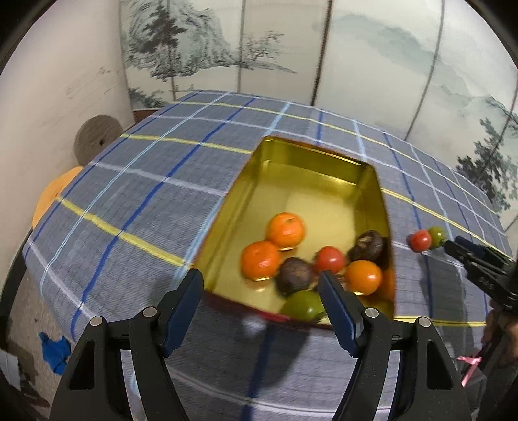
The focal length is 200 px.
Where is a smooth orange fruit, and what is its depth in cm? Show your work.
Pixel: (287, 230)
Opposite edges: (271, 219), (300, 241)
Apparent span = sqrt((300 - 271)^2 + (241 - 219)^2) = 36 px
Real span ≈ 3.7 cm
Depth = focal length * real span / apparent span = 200 * 3.7 / 36 = 20.6 cm
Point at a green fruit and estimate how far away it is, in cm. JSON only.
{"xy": [304, 306], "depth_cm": 14.5}
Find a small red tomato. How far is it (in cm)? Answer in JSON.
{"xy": [330, 257], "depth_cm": 18.2}
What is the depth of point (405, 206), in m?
0.280
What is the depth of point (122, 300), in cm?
15.9
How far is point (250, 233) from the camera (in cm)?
22.5
